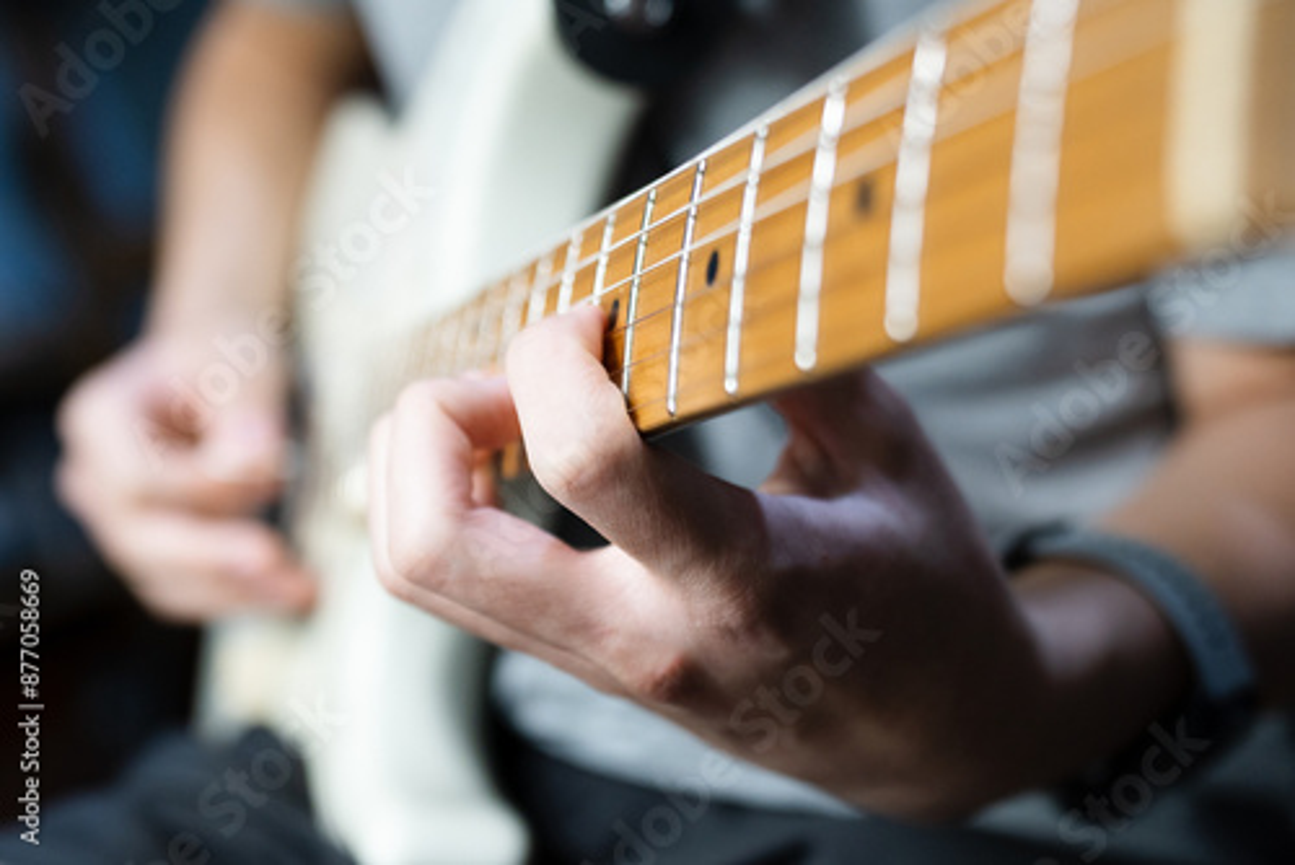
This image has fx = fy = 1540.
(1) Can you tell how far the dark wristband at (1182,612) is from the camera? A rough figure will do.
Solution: 36 cm.
